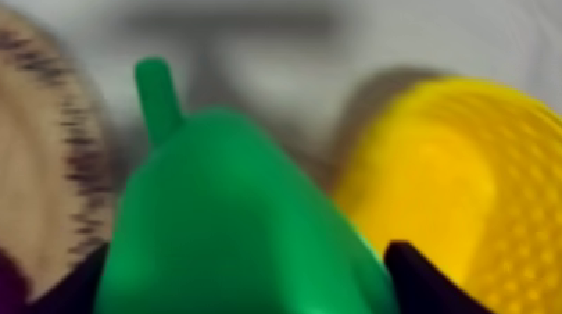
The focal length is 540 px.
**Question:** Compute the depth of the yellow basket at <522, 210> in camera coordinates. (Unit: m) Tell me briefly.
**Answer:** The camera is separated from the yellow basket at <522, 210> by 0.374 m.

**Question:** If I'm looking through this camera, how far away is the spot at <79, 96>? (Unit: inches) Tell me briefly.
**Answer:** The z-distance from the camera to the spot at <79, 96> is 13.2 in.

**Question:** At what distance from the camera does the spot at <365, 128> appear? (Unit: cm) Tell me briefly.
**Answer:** The range from the camera to the spot at <365, 128> is 38.5 cm.

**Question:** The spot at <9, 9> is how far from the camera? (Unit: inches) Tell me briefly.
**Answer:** Along the camera's viewing axis, the spot at <9, 9> is 12.9 in out.

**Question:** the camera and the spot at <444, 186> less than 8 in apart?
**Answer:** no

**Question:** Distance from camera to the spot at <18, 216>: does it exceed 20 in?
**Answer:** no

